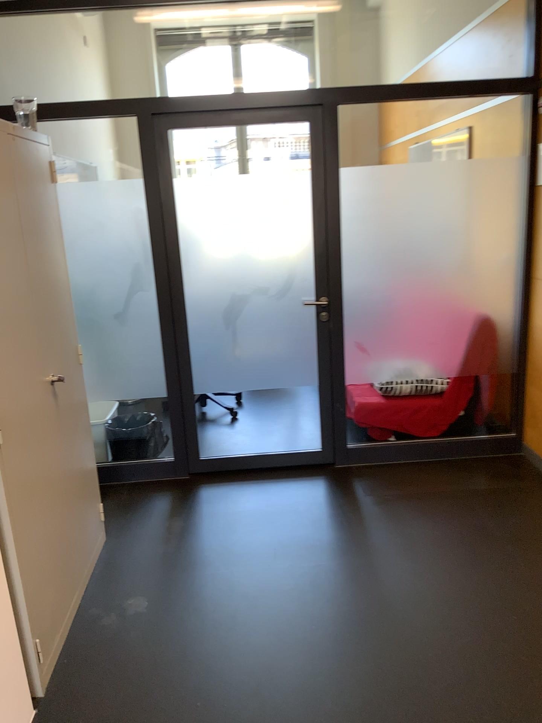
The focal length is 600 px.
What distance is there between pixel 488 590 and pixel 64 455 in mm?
1803

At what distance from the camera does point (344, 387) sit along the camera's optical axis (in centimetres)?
361

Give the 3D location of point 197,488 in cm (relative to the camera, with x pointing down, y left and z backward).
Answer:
(78, 42, -348)

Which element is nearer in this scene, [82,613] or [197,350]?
[82,613]

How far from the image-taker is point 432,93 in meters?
3.21

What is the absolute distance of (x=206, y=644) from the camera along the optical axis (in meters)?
2.21

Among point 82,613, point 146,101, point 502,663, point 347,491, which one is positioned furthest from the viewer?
point 347,491

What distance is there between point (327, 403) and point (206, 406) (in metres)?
0.73

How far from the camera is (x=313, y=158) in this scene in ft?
10.6

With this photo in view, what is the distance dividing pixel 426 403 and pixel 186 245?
5.66 ft

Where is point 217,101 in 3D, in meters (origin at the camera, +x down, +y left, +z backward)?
(-1.33, 0.28, -3.16)

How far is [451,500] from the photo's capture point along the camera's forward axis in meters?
3.16

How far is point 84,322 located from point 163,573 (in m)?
1.50

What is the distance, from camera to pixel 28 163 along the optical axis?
7.17ft

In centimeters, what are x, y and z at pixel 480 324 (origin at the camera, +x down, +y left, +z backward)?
(-17, -125, -356)

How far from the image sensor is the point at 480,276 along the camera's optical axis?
137 inches

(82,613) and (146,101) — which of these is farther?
(146,101)

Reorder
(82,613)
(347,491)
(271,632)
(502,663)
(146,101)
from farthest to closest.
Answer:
1. (347,491)
2. (146,101)
3. (82,613)
4. (271,632)
5. (502,663)

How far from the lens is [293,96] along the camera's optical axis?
3180 millimetres

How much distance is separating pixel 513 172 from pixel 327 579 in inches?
94.8

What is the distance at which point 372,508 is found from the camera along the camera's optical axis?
313 cm

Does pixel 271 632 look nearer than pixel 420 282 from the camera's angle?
Yes

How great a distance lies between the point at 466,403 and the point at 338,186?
155 centimetres
